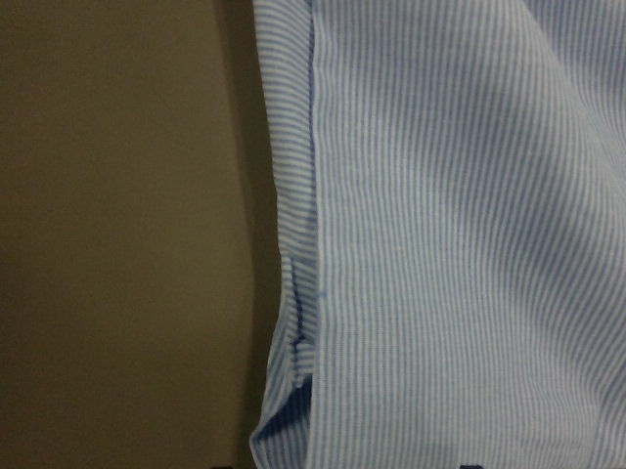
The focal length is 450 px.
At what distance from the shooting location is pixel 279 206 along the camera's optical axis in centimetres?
15.1

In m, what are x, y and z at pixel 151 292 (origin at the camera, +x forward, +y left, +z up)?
(0.149, 0.053, -0.018)

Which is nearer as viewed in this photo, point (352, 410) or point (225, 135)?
point (352, 410)

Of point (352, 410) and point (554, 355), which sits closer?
point (352, 410)

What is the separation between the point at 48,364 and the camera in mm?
139

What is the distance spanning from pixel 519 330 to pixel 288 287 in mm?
87

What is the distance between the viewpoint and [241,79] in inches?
6.38

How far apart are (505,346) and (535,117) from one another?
3.13 inches

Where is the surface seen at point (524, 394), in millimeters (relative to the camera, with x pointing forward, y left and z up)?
(162, -75, -56)

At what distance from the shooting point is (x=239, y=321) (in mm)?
155

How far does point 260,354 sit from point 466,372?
0.229 ft

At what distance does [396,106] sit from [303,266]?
0.209ft

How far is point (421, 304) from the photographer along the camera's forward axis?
5.97 inches

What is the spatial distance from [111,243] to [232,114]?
0.060m

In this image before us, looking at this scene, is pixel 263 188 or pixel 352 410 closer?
pixel 352 410

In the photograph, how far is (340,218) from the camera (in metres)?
0.147

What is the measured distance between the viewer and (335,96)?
6.07 inches

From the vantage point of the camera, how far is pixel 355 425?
13.7 cm

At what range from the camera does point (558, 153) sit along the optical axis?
15.3 cm

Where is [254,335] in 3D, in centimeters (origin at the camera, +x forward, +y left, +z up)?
(15.7, 2.0, -3.4)

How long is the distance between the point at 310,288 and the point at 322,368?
0.025 meters
